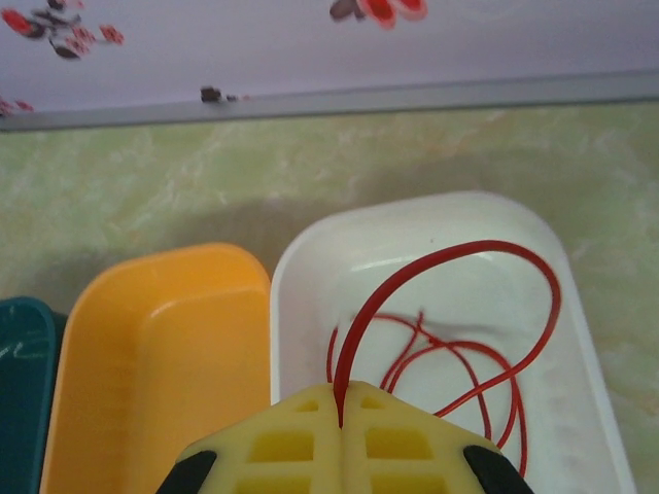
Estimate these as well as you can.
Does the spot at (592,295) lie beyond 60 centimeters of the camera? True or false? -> False
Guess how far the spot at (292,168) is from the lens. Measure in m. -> 0.352 meters, roughly.
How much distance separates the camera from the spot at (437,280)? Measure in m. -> It's 0.277 meters away.
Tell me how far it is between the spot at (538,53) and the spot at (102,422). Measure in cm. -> Looks like 42.8 centimeters.
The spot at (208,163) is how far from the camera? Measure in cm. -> Around 38.3 centimeters.
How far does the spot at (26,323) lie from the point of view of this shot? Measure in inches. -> Roughly 13.4 inches from the viewpoint.
